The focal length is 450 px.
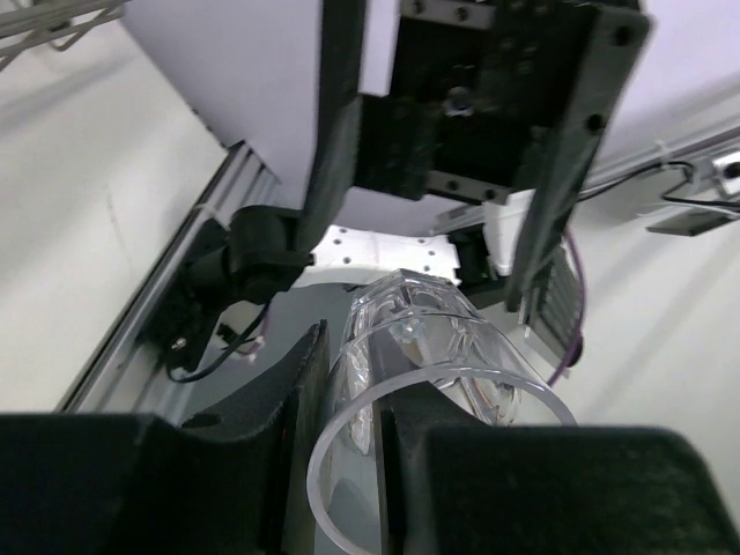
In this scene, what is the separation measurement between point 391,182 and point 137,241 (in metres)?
0.345

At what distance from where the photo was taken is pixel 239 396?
88 millimetres

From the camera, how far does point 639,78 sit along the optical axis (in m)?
0.608

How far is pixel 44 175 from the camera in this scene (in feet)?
1.322

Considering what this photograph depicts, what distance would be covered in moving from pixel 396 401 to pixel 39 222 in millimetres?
423

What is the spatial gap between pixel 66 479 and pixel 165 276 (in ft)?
1.605

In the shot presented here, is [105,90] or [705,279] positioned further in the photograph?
[705,279]

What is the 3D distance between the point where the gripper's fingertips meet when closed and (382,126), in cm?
11.8

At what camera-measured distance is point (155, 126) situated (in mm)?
549

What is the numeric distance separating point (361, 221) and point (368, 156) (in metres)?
0.571

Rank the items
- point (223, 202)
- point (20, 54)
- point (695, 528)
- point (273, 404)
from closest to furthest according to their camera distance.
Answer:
point (695, 528) < point (273, 404) < point (20, 54) < point (223, 202)

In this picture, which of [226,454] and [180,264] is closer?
[226,454]

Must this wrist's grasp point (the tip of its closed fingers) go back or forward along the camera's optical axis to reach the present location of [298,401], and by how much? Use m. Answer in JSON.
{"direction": "back", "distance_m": 0.064}

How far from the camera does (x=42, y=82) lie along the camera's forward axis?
43.2 centimetres

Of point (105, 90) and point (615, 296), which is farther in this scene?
point (615, 296)

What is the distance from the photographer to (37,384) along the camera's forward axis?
34.3 cm

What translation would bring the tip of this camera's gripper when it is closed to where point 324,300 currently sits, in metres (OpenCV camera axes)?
(-0.068, 0.016, 0.615)

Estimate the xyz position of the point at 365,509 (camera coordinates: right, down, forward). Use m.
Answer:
(-0.001, 0.056, 0.110)

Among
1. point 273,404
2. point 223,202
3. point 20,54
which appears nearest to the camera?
point 273,404

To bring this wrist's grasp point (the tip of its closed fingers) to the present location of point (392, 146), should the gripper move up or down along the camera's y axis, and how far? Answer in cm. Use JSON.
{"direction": "up", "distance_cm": 8.4}

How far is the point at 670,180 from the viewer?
0.687 m

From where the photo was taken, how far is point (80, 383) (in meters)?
0.373

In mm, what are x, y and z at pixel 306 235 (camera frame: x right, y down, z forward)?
(-26, -19, 189)

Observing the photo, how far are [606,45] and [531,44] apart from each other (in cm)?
3.1

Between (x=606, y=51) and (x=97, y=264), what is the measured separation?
0.432 meters

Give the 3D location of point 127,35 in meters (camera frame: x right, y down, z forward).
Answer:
(-0.300, -0.306, 0.558)

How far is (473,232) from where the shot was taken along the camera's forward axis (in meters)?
0.558
